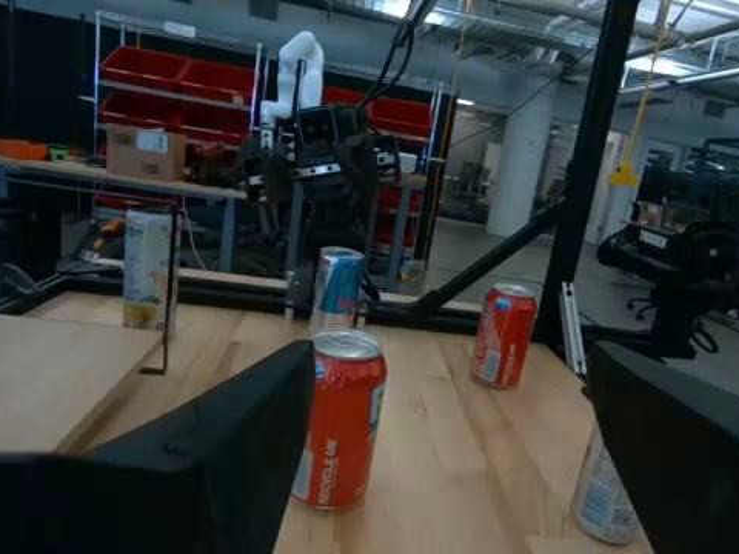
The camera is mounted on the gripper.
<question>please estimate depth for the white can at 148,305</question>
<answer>54.9 cm</answer>
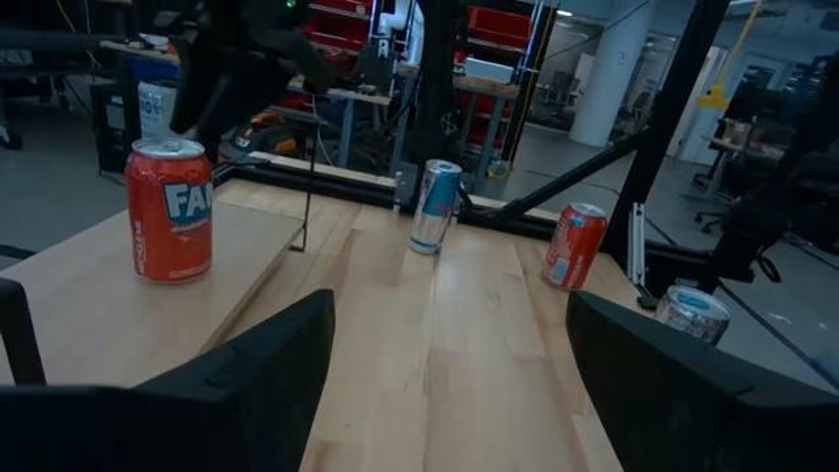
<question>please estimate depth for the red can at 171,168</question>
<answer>34.4 cm</answer>
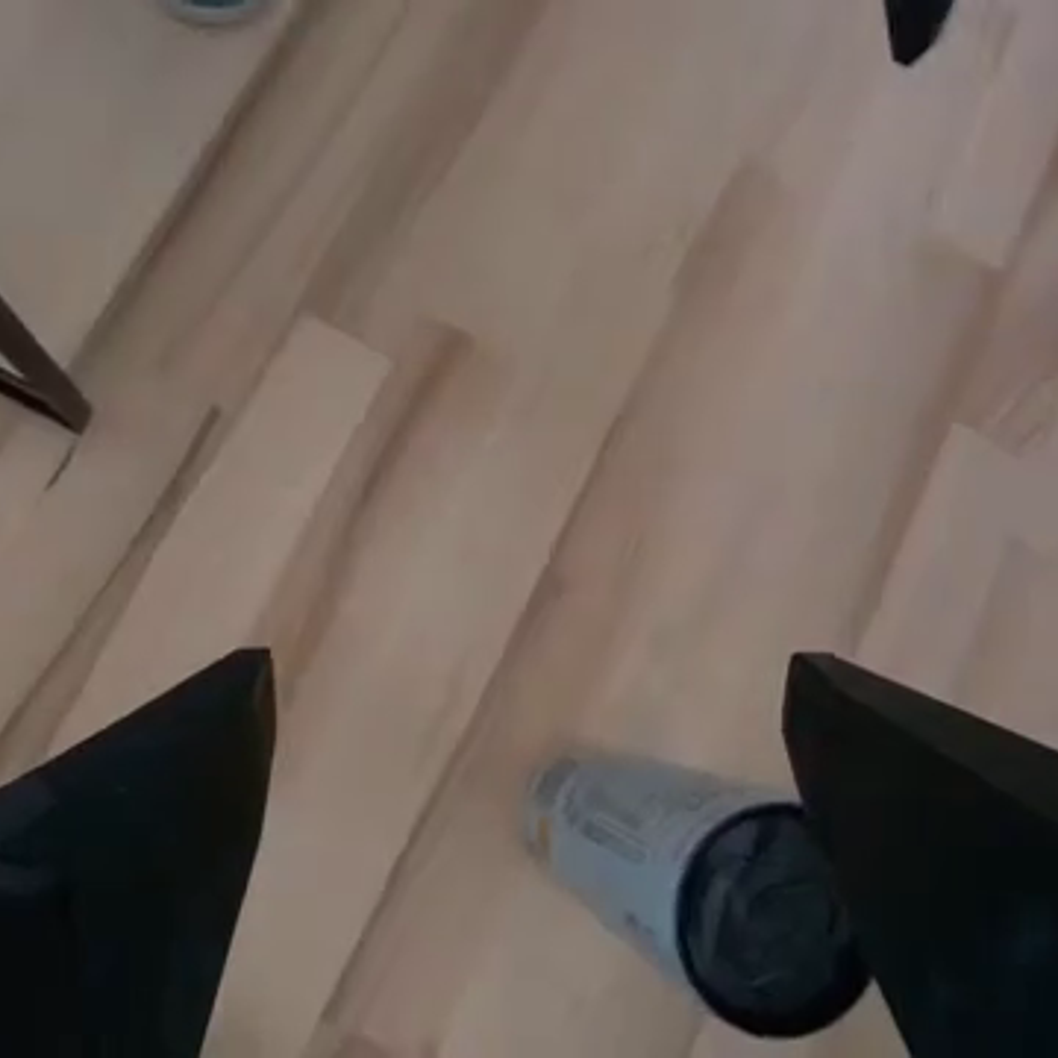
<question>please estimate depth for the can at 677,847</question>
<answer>23.3 cm</answer>
